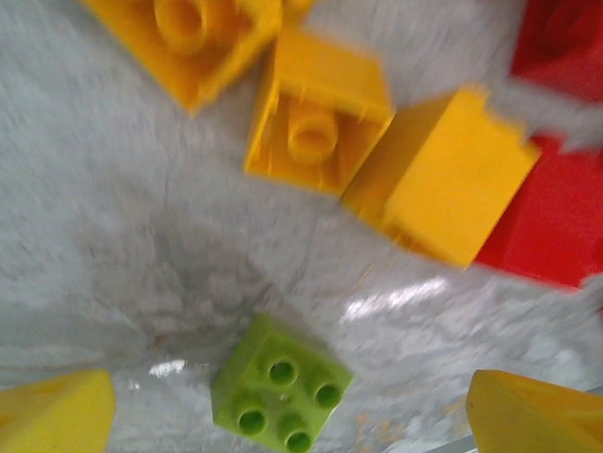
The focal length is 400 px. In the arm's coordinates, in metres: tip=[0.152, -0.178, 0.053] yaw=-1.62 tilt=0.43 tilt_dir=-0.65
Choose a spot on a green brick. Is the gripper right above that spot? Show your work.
Green brick: at (280, 397)
Spot straight below the gripper: (272, 361)
Error right in the image ~ 0.003 m
Error up in the image ~ -0.013 m
Image right, in the arm's axes = (cos(yaw), sin(yaw)) = (cos(-1.62), sin(-1.62)) = (-0.049, -0.999)
Image up, in the arm's axes = (-sin(yaw), cos(yaw)) = (0.999, -0.049)
Move = error right * image right + error up * image up = 0.003 * (-0.049, -0.999) + (-0.013) * (0.999, -0.049) = (-0.013, -0.002) m
New position = tip + move = (0.152, -0.178) + (-0.013, -0.002) = (0.139, -0.180) m
Distance to move = sqrt((-0.013)**2 + (-0.002)**2) = 0.013 m
Lined up (within 0.02 m)? 0.013 < 0.02, so yes
